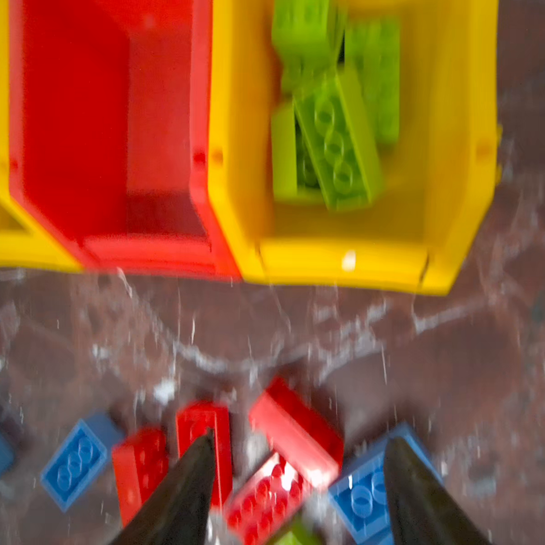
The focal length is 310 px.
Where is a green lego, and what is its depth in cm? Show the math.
Pixel: (329, 103)
Endpoints: (308, 150), (372, 132)
Span in pixels = sqrt((372 - 308)^2 + (150 - 132)^2) = 66 px
Real span: about 3.7 cm
Depth = focal length * real span / span in pixels = 310 * 3.7 / 66 = 17.4 cm
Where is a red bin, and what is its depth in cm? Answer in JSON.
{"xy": [108, 61], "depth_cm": 21.7}
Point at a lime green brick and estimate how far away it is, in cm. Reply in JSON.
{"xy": [371, 37], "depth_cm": 17.8}
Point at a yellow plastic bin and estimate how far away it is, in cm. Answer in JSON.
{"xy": [447, 152], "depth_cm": 15.0}
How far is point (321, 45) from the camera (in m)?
0.173
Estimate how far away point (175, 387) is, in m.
0.243
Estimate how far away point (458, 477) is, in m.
0.201
